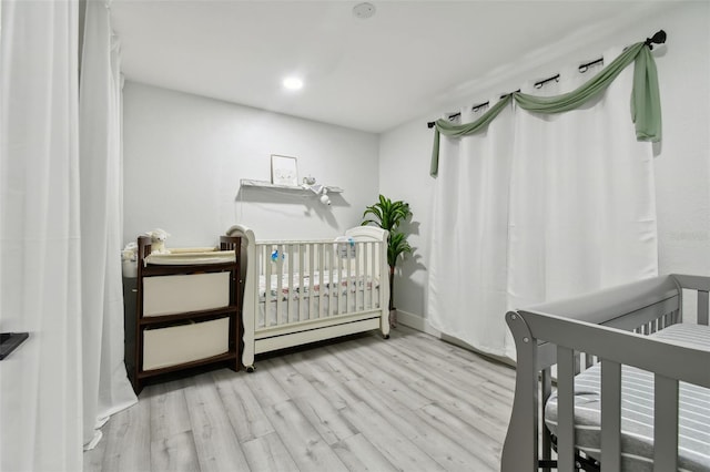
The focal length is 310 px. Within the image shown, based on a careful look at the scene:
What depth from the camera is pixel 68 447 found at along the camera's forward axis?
936 mm

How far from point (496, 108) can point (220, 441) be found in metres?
2.85

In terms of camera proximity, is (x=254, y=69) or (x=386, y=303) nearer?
(x=254, y=69)

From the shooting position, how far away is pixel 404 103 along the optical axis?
3018 millimetres

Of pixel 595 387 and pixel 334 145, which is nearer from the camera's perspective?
pixel 595 387

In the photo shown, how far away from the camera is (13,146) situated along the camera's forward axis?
74 cm

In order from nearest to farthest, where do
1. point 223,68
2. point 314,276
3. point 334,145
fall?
point 223,68 → point 314,276 → point 334,145

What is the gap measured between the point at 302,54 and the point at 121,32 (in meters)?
1.11

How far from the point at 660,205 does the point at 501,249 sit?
3.08ft

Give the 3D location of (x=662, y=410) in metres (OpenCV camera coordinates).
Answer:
(0.67, 0.38, 0.68)

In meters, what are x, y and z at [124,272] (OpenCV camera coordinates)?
(-1.55, 0.24, 2.09)

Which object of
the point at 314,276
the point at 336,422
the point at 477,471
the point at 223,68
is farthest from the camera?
the point at 314,276

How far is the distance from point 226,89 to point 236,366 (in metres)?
2.29

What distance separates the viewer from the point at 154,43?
205 centimetres

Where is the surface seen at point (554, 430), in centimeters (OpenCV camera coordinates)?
(57, 56, 90)

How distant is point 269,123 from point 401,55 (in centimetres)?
157

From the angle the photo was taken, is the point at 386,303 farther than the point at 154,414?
Yes

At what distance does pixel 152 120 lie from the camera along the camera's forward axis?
264 centimetres

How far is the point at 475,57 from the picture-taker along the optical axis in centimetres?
221

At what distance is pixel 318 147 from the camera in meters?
3.53

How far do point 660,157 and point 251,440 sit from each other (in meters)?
2.69

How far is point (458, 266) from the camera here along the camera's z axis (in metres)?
2.76

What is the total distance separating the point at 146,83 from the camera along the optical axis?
8.58 feet
